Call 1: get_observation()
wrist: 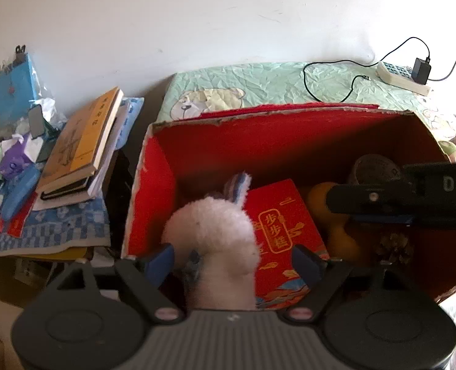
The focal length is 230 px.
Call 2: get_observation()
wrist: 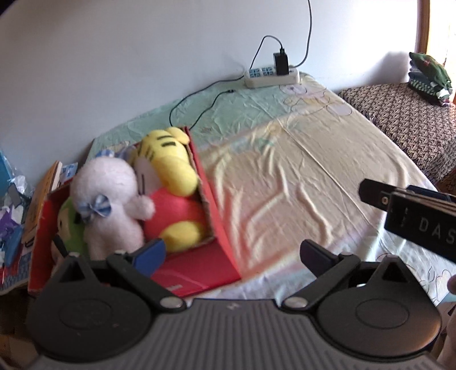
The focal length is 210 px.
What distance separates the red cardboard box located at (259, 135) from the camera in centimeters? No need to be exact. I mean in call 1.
About 22 cm.
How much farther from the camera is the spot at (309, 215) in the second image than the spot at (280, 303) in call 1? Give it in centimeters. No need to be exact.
13 cm.
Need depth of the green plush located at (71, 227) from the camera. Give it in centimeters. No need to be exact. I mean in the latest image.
About 20 cm.
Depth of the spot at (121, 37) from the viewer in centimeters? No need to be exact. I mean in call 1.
About 45 cm.
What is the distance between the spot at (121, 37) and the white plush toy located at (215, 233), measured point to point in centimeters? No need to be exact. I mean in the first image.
About 58 cm.
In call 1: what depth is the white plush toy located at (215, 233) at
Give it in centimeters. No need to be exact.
About 15 cm.
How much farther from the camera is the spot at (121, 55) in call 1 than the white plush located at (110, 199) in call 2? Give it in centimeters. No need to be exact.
31 cm.
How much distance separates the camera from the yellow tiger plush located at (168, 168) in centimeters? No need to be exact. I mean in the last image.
About 21 cm.
